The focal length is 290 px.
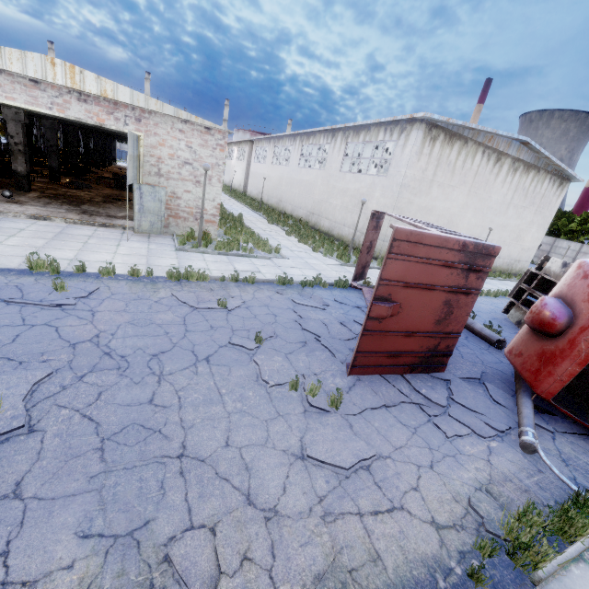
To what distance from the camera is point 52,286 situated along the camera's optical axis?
6832 mm

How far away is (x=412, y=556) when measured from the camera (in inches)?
127

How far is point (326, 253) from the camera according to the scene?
16547mm

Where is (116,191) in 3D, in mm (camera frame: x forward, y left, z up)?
(22328, 13502, 7780)

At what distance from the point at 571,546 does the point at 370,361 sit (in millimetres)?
3526

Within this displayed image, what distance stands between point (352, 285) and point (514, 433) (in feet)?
23.9

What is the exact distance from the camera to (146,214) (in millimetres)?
12438

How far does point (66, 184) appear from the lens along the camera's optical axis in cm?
2019

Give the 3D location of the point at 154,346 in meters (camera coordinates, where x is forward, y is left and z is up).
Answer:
(5.74, 2.74, -1.01)

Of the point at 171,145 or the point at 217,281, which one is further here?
the point at 171,145

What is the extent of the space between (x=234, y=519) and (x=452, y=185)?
67.9ft

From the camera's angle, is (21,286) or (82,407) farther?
(21,286)

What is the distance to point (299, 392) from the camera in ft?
17.6

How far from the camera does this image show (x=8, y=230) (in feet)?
33.1

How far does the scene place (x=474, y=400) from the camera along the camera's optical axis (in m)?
6.20

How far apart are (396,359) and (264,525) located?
4.19m

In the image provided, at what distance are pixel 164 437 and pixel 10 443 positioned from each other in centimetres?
168

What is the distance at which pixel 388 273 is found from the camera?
17.6 ft

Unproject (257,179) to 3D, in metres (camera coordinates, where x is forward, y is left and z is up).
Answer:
(40.72, 5.15, 15.97)

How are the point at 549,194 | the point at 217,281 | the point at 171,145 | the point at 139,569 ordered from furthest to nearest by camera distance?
the point at 549,194
the point at 171,145
the point at 217,281
the point at 139,569

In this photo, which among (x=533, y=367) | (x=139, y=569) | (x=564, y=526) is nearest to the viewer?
(x=139, y=569)

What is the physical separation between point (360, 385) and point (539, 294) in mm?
9093

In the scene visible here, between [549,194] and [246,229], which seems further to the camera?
[549,194]
